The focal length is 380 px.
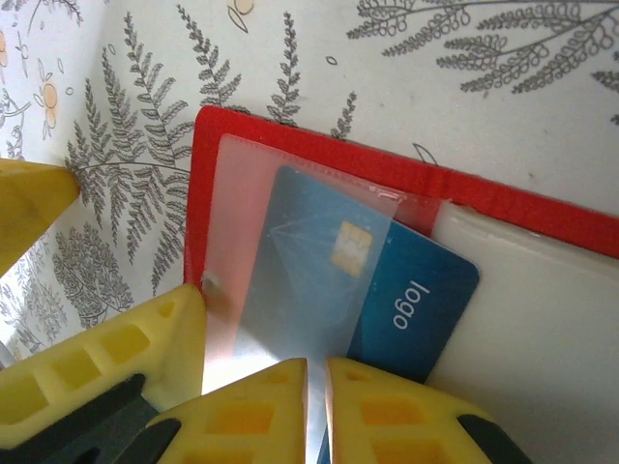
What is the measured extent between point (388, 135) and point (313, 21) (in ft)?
0.11

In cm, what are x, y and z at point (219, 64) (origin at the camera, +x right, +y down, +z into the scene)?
(-2.7, -4.9, 11.0)

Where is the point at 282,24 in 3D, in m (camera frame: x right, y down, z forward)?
(-0.007, -0.053, 0.095)

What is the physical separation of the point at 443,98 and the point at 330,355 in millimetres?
68

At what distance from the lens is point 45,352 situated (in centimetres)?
8.8

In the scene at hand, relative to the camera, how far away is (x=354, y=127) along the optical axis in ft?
0.29

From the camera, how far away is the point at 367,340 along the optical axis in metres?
0.09

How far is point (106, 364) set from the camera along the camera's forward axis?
87mm

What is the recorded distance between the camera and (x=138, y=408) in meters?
0.09

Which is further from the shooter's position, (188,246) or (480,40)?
(188,246)

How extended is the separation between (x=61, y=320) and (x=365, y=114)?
0.21m

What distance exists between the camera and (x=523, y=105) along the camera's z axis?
6.9 centimetres

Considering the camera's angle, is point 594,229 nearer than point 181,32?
Yes

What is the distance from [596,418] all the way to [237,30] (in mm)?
122

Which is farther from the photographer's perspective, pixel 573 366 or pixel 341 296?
pixel 341 296

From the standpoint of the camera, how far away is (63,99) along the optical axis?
166 millimetres

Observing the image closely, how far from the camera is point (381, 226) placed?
3.36 inches

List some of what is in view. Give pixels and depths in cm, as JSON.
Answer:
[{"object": "blue credit card", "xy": [406, 291], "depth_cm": 8.4}, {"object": "red card holder", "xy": [319, 160], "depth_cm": 9.2}]
